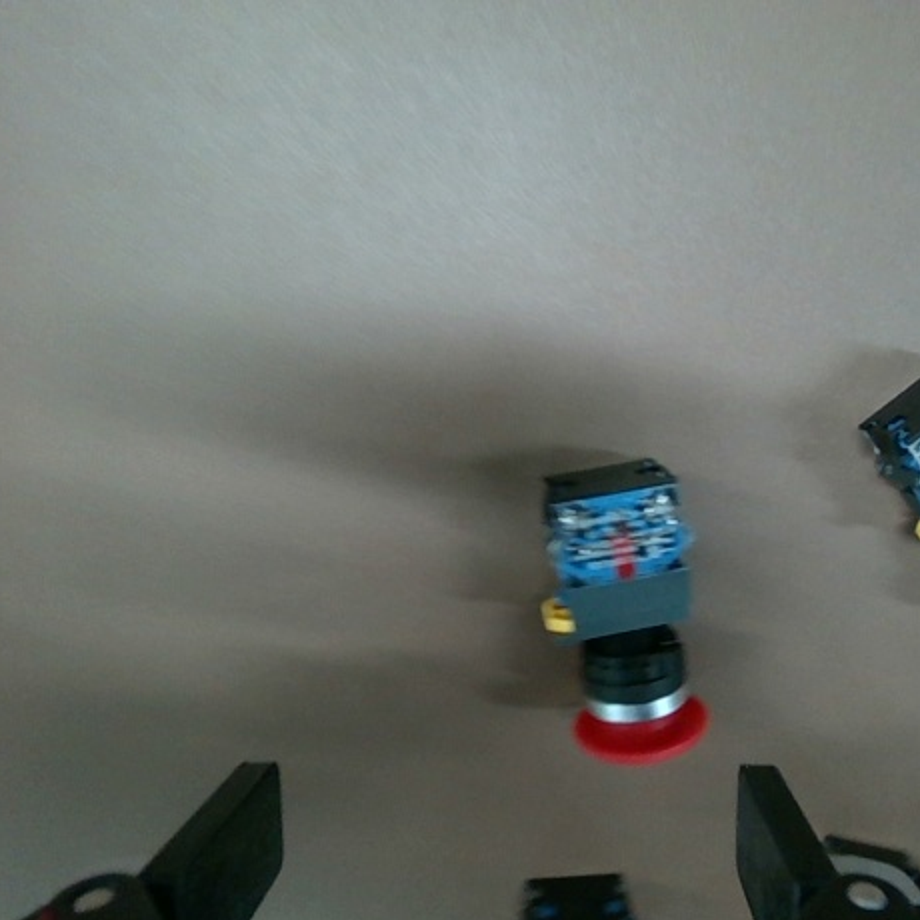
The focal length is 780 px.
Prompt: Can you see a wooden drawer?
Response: No.

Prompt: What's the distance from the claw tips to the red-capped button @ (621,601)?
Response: 5.5 cm.

